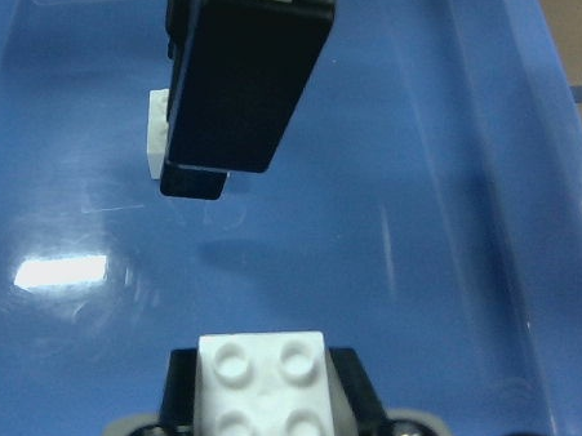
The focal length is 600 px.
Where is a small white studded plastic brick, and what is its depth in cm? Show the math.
Location: (156, 121)
Edge pixels: (155, 178), (158, 91)
Apparent size = √((158 − 155)² + (178 − 91)²) = 87 px
True size ≈ 3.6 cm
Distance = focal length × true size ÷ apparent size = 600 × 3.6 ÷ 87 = 24.8 cm
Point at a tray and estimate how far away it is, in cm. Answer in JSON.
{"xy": [10, 287], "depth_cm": 22.4}
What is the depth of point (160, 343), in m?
0.212
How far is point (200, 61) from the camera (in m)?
0.127
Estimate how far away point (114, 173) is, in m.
0.250
